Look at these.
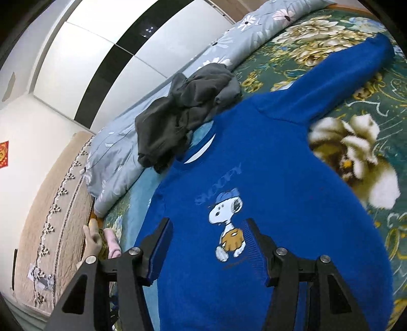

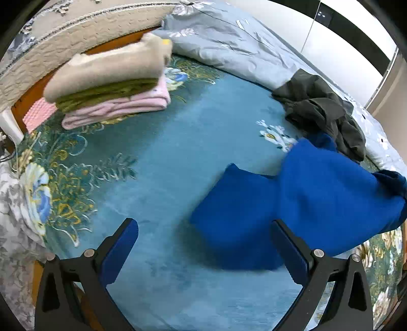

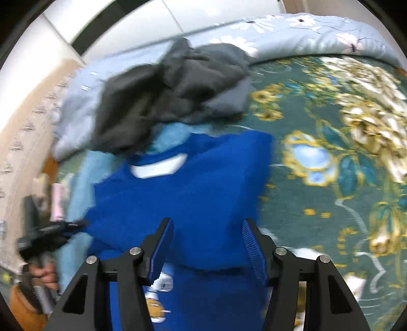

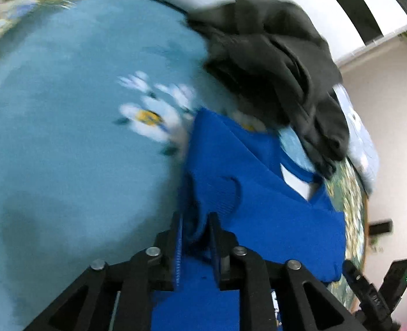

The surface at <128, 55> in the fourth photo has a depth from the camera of 17.4 cm.
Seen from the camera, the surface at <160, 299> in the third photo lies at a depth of 15.6 cm.
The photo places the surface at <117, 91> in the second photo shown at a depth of 29.3 cm.
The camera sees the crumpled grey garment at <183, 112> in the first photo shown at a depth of 47.4 cm.
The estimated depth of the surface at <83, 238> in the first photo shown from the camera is 74.8 cm.
